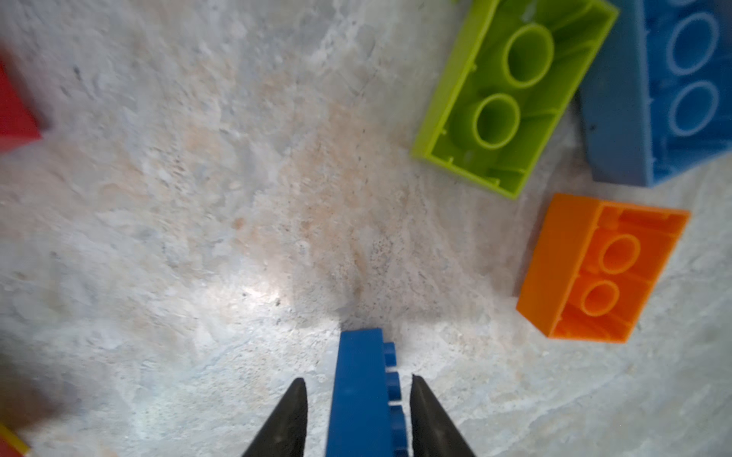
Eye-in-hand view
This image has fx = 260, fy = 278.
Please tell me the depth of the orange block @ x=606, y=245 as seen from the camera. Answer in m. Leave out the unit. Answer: 0.087
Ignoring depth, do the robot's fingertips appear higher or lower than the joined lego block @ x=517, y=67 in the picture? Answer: lower
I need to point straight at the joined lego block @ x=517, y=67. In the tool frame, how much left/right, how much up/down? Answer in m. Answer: 0.047 right and 0.097 up
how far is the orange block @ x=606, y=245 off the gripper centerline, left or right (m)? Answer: 0.084 right
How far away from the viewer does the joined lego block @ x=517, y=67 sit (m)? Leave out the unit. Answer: 0.075
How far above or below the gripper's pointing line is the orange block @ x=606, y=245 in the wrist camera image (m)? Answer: 0.048 up
